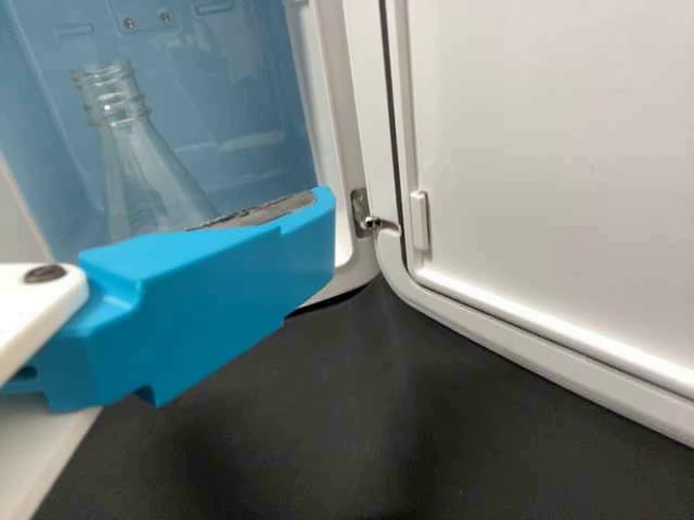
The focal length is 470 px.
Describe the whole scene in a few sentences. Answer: A white cabinet that looks like a mini fridge stands with its door open on a dark surface, showing a pale blue interior. A clear, empty bottle stands inside it. A bright blue gripper finger attached to a white part reaches in from the left.
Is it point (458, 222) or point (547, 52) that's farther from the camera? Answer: point (458, 222)
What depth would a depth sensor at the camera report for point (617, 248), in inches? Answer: 7.4 inches
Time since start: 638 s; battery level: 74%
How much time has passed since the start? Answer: 638 s have passed since the start.
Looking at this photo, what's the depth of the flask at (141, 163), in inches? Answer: 12.4 inches
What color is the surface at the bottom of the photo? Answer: The surface is black or very dark grey.
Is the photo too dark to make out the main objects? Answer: No, the photo is lit well enough to make out the main objects, though it looks a little soft.
